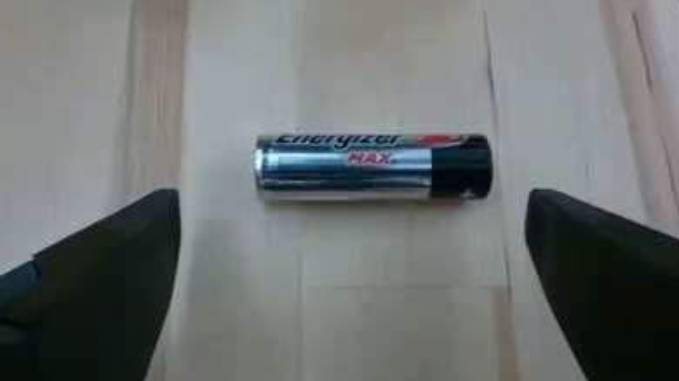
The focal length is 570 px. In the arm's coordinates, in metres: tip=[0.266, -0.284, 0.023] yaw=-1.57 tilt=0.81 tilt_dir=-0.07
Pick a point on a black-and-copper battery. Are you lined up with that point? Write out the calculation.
Black-and-copper battery: pixel (310, 166)
Going straight down, the gripper lands at: (338, 241)
Error right in the picture ≈ -0.007 m
Error up in the picture ≈ 0.013 m
Picture right, in the arm's axes = (cos(yaw), sin(yaw)) = (cos(-1.57), sin(-1.57)) = (0.001, -1.000)
Picture up, in the arm's axes = (-sin(yaw), cos(yaw)) = (1.000, 0.001)
Move = error right × picture right + error up × picture up = -0.007 × (0.001, -1.000) + 0.013 × (1.000, 0.001) = (0.013, 0.007) m
New position = tip + move = (0.266, -0.284) + (0.013, 0.007) = (0.279, -0.277) m
Length of the move = √(0.013² + 0.007²) = 0.015 m
Lined up (within 0.02 m)? 0.015 < 0.02, so yes
